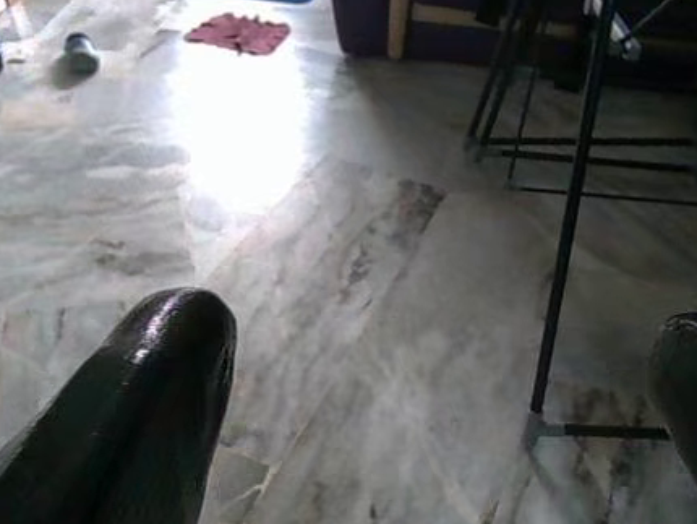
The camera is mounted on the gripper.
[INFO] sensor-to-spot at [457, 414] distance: 981 mm
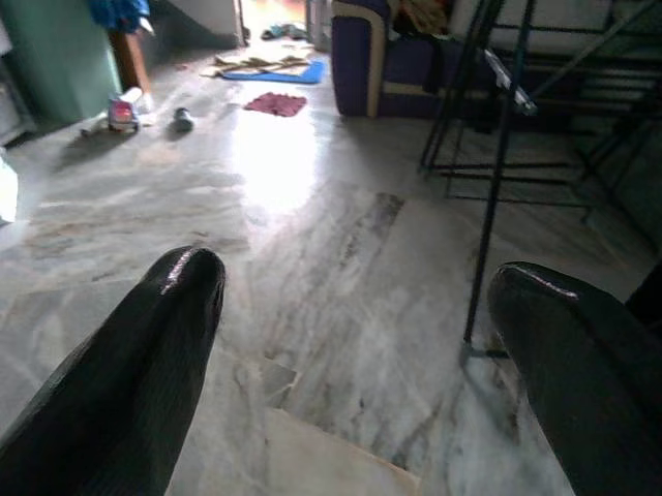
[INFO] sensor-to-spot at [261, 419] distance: 853 mm
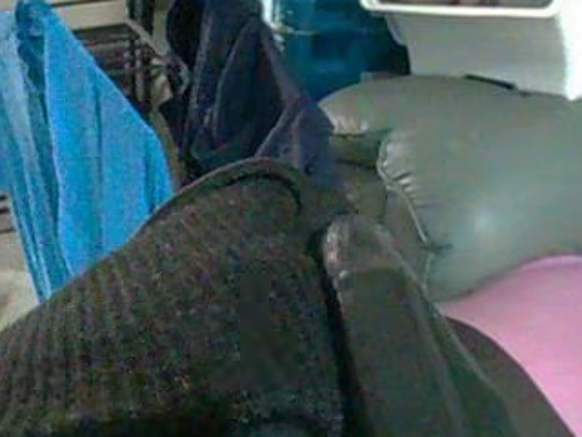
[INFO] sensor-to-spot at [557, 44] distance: 970 mm
